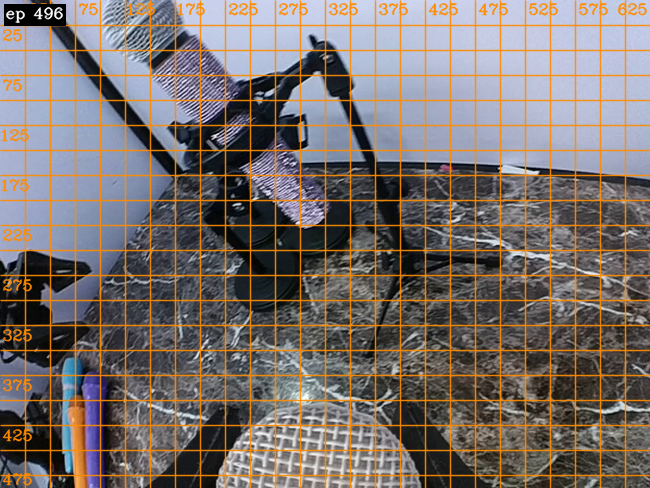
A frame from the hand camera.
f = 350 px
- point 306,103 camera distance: 564 mm
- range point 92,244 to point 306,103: 622 mm
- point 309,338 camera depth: 440 mm
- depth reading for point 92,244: 751 mm
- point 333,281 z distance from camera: 480 mm
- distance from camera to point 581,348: 290 mm
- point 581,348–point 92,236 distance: 972 mm
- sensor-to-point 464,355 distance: 347 mm
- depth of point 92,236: 750 mm
